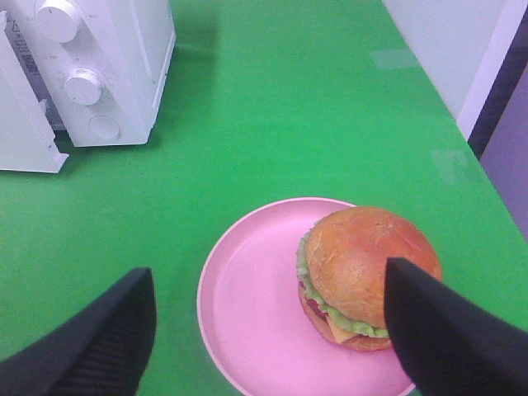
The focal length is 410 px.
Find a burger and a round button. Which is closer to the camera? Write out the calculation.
Burger: at (343, 253), depth ≈ 31.6 cm
Round button: at (83, 86), depth ≈ 43.7 cm
Compare the depths: 31.6 < 43.7
Closer: burger
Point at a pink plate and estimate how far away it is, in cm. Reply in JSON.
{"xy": [261, 340], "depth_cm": 36.6}
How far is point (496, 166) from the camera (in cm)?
111.6
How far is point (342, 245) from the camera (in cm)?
32.0
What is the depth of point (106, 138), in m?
0.51
